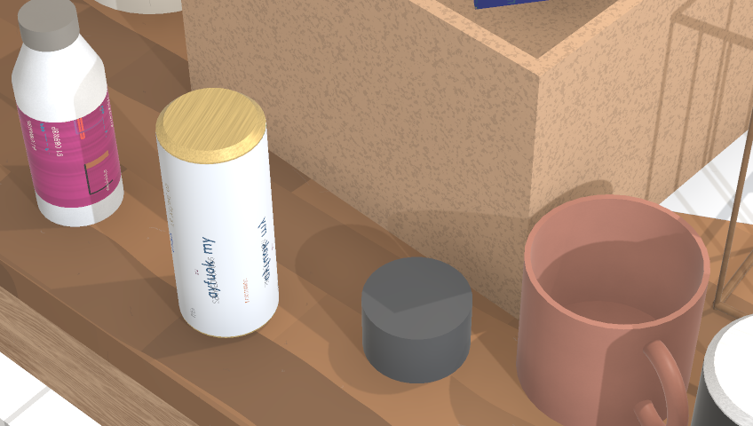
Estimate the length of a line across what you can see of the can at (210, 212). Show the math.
True size ≈ 5.2 cm
Endpoints: (167, 216), (271, 208)
Size in pixels = √((271 − 167)² + (216 − 208)²) = 104 px
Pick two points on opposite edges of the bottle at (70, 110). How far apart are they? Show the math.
True size ≈ 4.8 cm
Endpoints: (20, 119), (109, 104)
Size in pixels = √((109 − 20)² + (119 − 104)²) = 90 px
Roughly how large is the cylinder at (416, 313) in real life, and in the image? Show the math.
True size ≈ 6.5 cm
Endpoints: (416, 257), (416, 382)
Size in pixels = 382 − 257 = 125 px
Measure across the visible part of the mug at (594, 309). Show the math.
True size ≈ 8.7 cm
Endpoints: (520, 304), (701, 318)
Size in pixels = √((701 − 520)² + (318 − 304)²) = 182 px
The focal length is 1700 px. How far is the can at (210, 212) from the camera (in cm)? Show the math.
Depth = focal length × true size / size in pixels = 1700 × 5.2 / 104 = 85.0 cm
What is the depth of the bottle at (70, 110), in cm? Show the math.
Depth = focal length × true size / size in pixels = 1700 × 4.8 / 90 = 90.7 cm
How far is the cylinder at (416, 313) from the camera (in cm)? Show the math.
Depth = focal length × true size / size in pixels = 1700 × 6.5 / 125 = 88.4 cm
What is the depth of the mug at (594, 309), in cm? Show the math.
Depth = focal length × true size / size in pixels = 1700 × 8.7 / 182 = 81.3 cm
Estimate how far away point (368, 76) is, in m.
0.880
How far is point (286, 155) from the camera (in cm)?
98.4
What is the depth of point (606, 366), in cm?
80.9
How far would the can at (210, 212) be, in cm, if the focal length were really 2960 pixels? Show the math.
Depth = focal length × true size / size in pixels = 2960 × 5.2 / 104 = 148.0 cm
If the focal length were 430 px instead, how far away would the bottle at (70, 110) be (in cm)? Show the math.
Depth = focal length × true size / size in pixels = 430 × 4.8 / 90 = 22.9 cm
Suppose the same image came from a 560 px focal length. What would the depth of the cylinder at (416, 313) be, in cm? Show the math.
Depth = focal length × true size / size in pixels = 560 × 6.5 / 125 = 29.1 cm
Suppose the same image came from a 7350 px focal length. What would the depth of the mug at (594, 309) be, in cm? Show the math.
Depth = focal length × true size / size in pixels = 7350 × 8.7 / 182 = 351.3 cm
